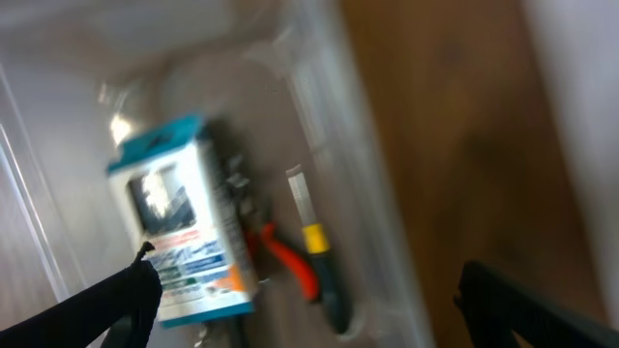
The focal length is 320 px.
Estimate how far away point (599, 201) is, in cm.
30.6
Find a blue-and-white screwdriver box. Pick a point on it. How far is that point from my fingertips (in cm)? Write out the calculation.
Where the fingertips would meet: pixel (305, 287), depth ≈ 9.5 cm
Blue-and-white screwdriver box: pixel (175, 203), depth ≈ 21.1 cm
Ahead = object depth - fingertip depth = 21.1 - 9.5 = 11.6 cm
Right of the fingertips ≈ -8.8 cm
Down from the fingertips ≈ -1.4 cm
Distance = sqrt(ahead^2 + right^2 + down^2) = sqrt(11.6^2 + (-8.8)^2 + (-1.4)^2) = 14.6 cm
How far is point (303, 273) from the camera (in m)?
0.260
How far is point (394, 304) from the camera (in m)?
0.290
